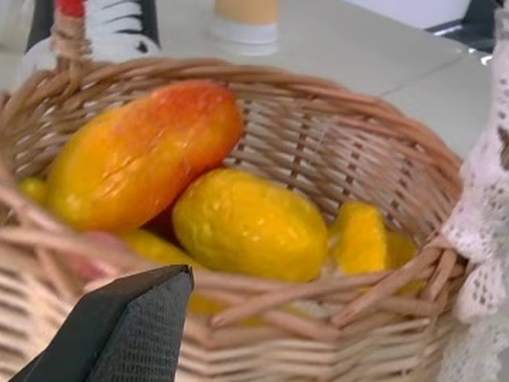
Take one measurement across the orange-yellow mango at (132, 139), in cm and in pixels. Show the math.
Real span ~ 4.4 cm
Edges: (107, 110), (179, 194)
Span in pixels = sqrt((179 - 107)**2 + (194 - 110)**2) = 111 px
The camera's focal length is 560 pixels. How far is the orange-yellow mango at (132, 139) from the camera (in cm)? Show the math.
Distance from the camera = focal length * real span / span in pixels = 560 * 4.4 / 111 = 22.2 cm
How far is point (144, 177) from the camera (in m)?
0.22
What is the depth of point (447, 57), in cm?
68.1
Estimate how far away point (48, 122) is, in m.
0.24
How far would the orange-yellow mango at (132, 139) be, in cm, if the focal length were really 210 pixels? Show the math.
Distance from the camera = focal length * real span / span in pixels = 210 * 4.4 / 111 = 8.3 cm
